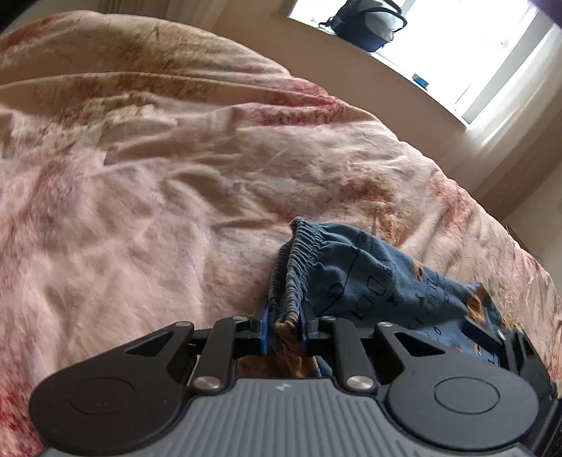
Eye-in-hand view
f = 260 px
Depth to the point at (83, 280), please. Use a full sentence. The range from the camera to the point at (83, 280) is 13.2 centimeters.
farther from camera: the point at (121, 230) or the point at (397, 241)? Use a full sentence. Between the point at (121, 230) and the point at (397, 241), the one lying at greater depth is the point at (397, 241).
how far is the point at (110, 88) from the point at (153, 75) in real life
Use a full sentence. distance from the point at (153, 75) to the point at (110, 88) is roughly 5.4 centimeters
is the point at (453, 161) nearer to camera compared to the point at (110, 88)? no
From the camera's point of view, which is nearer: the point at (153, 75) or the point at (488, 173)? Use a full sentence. Measured from the camera, the closer of the point at (153, 75) and the point at (488, 173) is the point at (153, 75).
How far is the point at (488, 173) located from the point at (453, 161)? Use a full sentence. As the crow flies, the point at (488, 173) to the point at (453, 161) is 25.5 centimeters.
